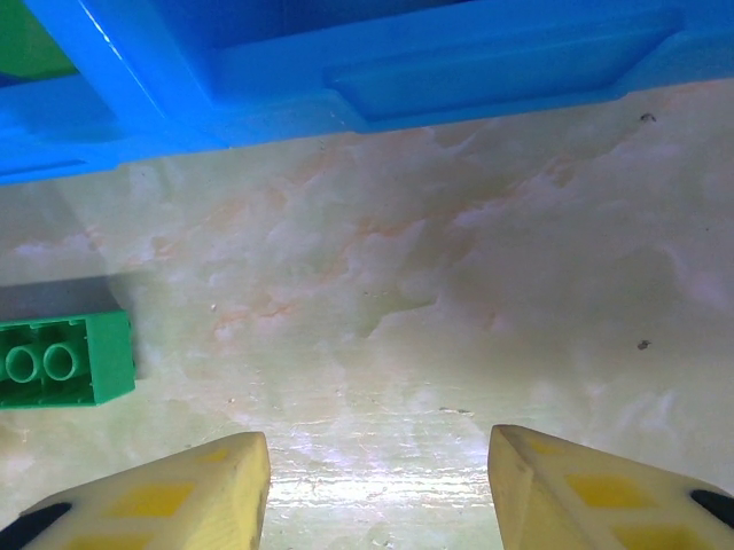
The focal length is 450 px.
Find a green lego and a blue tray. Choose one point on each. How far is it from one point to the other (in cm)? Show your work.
Green lego: at (60, 361), depth ≈ 15.9 cm
Blue tray: at (179, 75), depth ≈ 9.8 cm
Gap across the image ≈ 10.2 cm
Depth gap = 15.9 - 9.8 = 6.1 cm
Straight-line distance = √(gap across the image² + depth gap²) = √(10.2² + 6.1²) = 11.9 cm
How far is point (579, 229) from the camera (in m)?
0.14
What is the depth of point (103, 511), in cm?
6.3
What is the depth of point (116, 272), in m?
0.17
